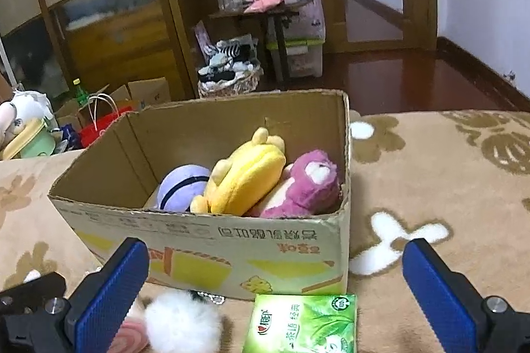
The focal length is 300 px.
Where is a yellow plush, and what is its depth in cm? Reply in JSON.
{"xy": [240, 178], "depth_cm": 23.0}
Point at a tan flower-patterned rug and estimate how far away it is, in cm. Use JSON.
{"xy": [510, 203], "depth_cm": 24.0}
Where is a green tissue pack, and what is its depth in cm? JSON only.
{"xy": [295, 331], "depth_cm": 17.6}
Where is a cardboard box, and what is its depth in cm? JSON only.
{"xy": [229, 256], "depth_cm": 18.6}
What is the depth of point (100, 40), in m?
1.294
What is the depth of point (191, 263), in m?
0.205
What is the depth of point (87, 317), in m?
0.060
